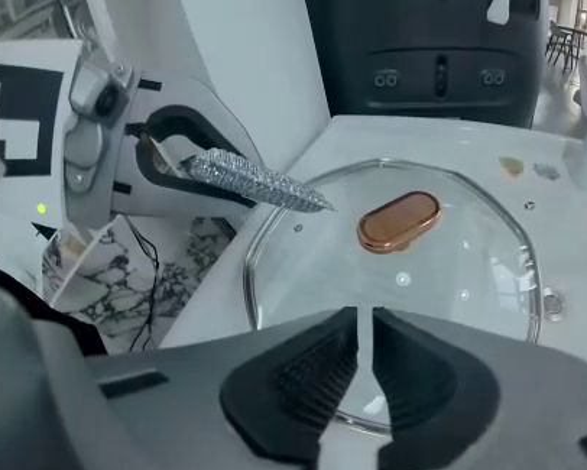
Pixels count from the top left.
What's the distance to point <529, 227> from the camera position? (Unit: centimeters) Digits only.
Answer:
17.2
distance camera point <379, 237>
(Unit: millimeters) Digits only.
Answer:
150
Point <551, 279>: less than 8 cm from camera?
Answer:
no
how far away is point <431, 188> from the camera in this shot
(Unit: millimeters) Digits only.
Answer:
247
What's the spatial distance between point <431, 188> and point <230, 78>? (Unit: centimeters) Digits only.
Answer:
29.8
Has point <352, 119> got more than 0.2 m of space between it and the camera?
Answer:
yes
